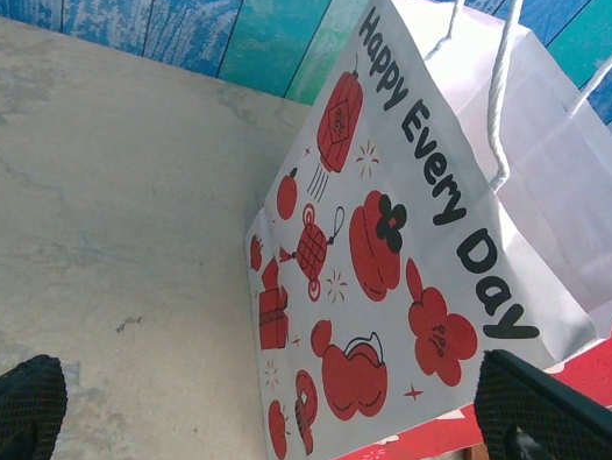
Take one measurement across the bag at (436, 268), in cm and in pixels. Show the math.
Real size ≈ 26.8 cm
Endpoints: (337, 457), (549, 54)
Size in the image = sqrt((549 - 337)^2 + (457 - 54)^2) = 455 px
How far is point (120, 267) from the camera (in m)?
0.381
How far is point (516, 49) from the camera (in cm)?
28.8
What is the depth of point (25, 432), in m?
0.082
